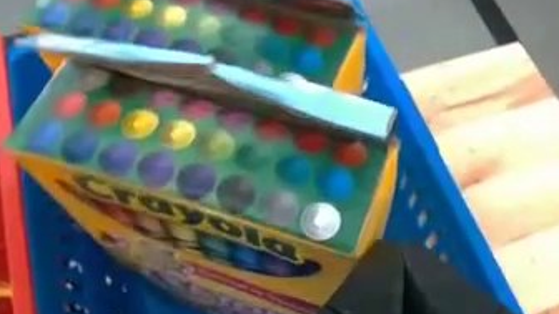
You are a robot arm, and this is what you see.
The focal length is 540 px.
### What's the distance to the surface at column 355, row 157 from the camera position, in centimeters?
Approx. 10.7 cm.

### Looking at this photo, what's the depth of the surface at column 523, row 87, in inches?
Approx. 15.3 in.

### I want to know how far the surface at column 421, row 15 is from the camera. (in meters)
Approx. 1.524 m.

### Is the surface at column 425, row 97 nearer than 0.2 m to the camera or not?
No.

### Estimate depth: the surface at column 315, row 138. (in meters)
Approx. 0.110 m.

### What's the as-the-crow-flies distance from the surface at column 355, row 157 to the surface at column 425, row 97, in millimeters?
Approx. 294 mm.

